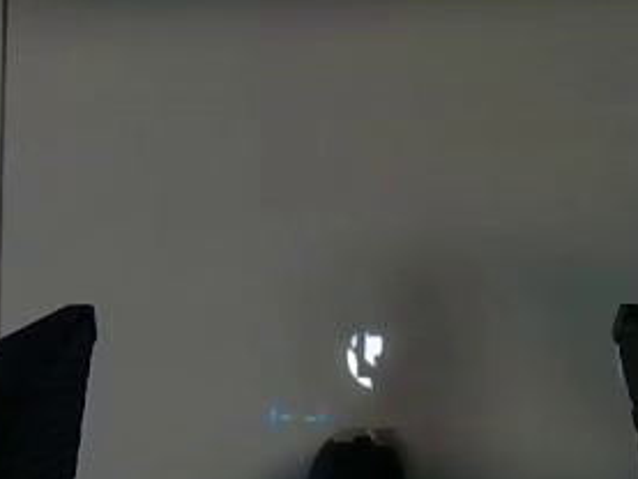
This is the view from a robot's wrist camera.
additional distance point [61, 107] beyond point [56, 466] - 59 centimeters.
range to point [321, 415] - 63 centimeters.
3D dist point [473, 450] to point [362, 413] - 8 centimeters.
